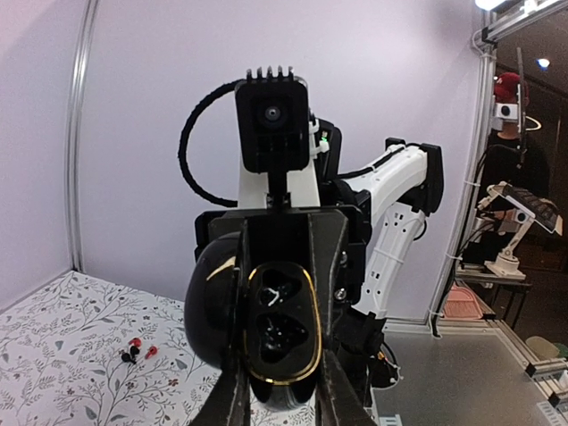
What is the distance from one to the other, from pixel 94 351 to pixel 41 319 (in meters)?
0.172

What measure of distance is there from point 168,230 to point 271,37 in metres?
0.526

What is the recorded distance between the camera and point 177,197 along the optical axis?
0.705m

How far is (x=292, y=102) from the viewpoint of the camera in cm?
13.8

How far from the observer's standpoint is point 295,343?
0.271 feet

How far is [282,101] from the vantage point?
13.8 cm

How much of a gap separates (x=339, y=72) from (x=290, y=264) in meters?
0.608

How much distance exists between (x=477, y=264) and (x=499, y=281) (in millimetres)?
140

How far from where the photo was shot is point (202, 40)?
616mm

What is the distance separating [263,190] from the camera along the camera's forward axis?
183 millimetres

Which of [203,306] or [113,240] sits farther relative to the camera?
[113,240]

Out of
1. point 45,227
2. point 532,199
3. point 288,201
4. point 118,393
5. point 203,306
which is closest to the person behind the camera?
point 203,306

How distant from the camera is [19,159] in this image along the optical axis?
514mm

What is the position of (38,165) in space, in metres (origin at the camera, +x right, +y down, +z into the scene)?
(-0.610, -0.116, 0.583)

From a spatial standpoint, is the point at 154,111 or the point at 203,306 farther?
the point at 154,111

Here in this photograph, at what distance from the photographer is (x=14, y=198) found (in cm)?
51.5

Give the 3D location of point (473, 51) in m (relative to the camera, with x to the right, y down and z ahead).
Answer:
(0.455, -0.384, 0.561)

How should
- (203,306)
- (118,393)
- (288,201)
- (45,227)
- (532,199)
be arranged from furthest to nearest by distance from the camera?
(45,227) > (532,199) > (118,393) > (288,201) > (203,306)

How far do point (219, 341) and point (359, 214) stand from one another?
121 mm

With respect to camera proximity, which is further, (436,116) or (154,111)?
(154,111)

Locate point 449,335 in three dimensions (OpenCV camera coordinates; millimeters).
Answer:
(428, 317, 666)

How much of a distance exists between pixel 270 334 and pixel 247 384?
0.059ft

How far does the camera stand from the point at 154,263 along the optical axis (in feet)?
2.464
